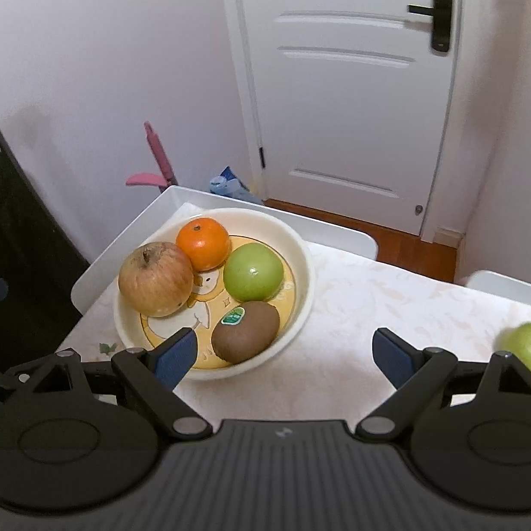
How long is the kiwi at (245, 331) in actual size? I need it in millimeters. Approximately 63 millimeters.
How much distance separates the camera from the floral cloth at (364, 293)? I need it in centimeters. The camera is 30.8 centimeters from the floral cloth at (364, 293).
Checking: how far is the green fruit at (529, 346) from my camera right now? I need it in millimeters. Depth: 205 millimeters.
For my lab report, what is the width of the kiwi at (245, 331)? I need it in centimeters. I'd say 4.2 centimeters.
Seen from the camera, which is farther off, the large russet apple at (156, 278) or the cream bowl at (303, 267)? The cream bowl is more distant.
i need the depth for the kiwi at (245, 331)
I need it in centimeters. 24.5 centimeters.
